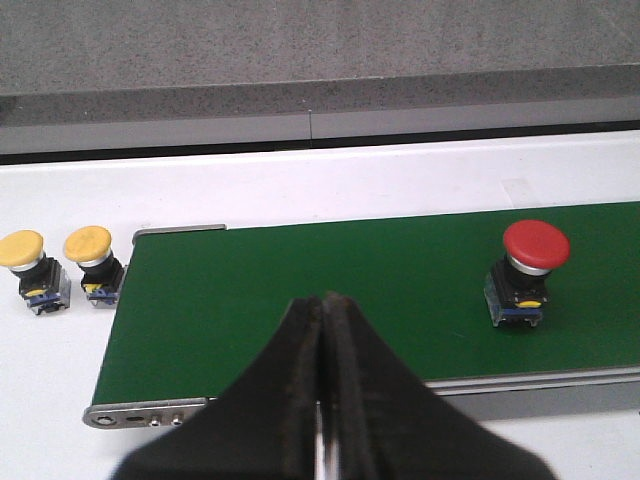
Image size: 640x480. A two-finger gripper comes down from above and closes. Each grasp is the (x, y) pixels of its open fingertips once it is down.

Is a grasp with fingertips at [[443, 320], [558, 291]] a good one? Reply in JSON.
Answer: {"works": false, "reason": "finger_hits_object"}

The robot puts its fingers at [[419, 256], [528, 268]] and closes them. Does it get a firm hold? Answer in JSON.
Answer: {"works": false, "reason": "finger_hits_object"}

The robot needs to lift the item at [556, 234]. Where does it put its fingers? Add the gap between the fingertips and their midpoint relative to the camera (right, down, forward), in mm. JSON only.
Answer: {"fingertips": [[478, 257], [572, 293]], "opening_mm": 62, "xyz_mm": [138, 39, 336]}

